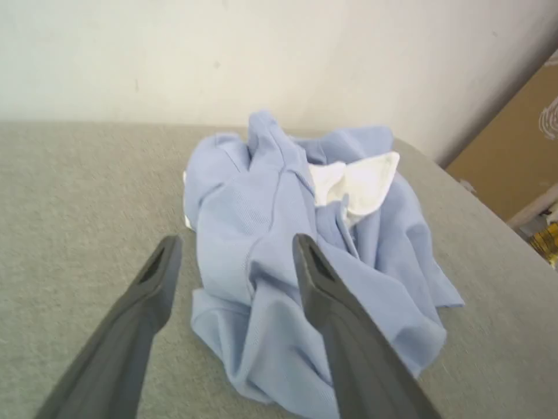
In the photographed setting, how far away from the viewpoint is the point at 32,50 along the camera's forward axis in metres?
0.326

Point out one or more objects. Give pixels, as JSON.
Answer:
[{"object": "shirt", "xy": [285, 232]}, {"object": "brown board", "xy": [546, 116]}]

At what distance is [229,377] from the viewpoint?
0.508ft

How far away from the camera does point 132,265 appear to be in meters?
0.196

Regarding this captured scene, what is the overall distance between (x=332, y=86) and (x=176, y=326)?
1.885 feet

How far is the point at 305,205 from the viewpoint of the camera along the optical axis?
199mm

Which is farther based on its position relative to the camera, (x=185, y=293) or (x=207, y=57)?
(x=207, y=57)

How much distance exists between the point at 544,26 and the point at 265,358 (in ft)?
3.723

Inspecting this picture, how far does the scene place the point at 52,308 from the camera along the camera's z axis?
15.7 cm

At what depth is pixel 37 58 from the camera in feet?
1.098

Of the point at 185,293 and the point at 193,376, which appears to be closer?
the point at 193,376

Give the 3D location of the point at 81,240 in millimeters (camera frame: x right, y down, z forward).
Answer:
(-142, 22, 193)

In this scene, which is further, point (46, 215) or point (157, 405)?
point (46, 215)

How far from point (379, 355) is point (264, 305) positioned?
98 millimetres

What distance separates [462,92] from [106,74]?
2.992 feet

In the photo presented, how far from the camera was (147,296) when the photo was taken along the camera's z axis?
0.073 meters

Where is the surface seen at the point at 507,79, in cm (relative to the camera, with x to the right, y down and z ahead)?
(69.7, -39.8, 91.1)

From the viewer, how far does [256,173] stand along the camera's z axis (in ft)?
0.677
